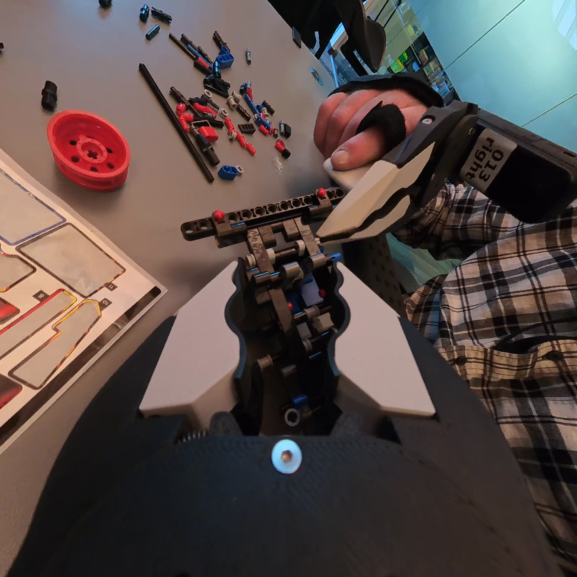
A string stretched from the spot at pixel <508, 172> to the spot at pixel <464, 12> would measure 309.6 centimetres.
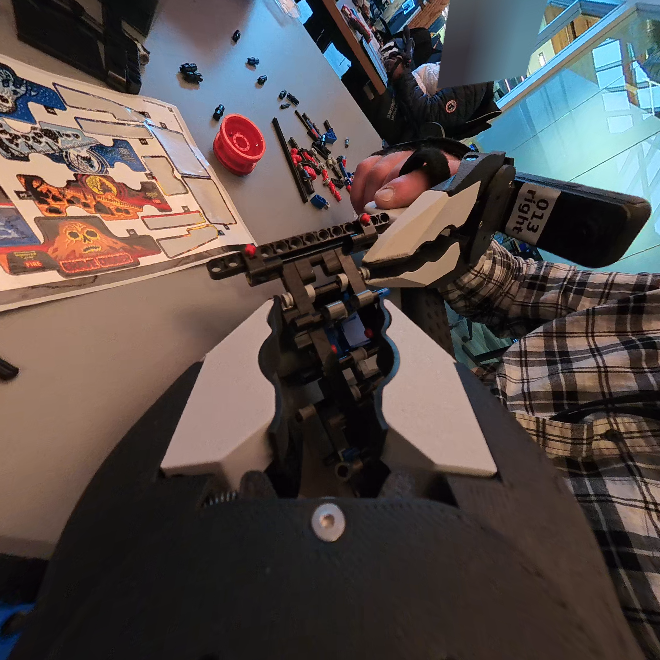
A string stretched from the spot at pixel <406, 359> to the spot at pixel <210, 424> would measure 6.2 centimetres.
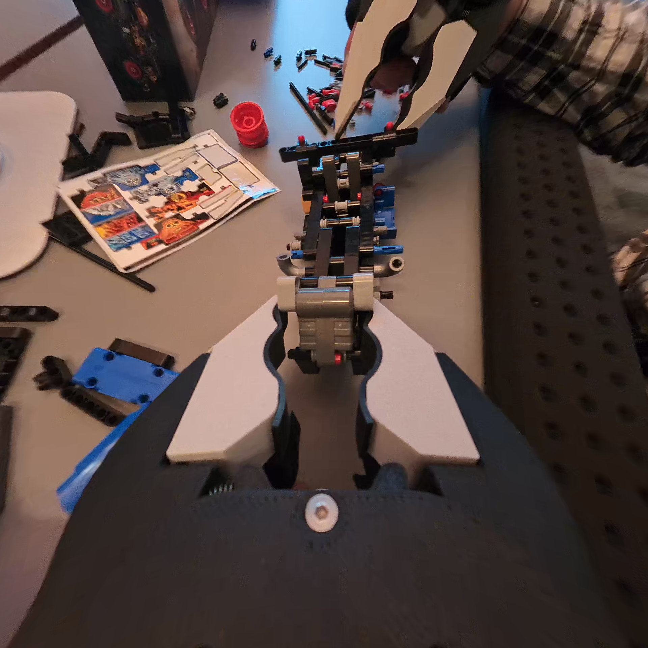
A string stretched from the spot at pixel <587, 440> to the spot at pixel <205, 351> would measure 23.2 centimetres.
